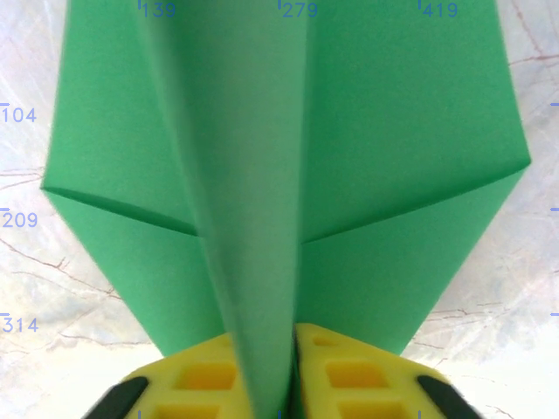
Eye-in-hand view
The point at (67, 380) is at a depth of 4.1 inches.
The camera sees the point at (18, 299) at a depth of 3.7 inches.
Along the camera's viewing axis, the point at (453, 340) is 3.6 inches out.
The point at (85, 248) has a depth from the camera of 3.4 inches.
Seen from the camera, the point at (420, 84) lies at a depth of 2.8 inches.
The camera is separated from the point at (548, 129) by 2.9 inches.
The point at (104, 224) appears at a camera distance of 3.2 inches.
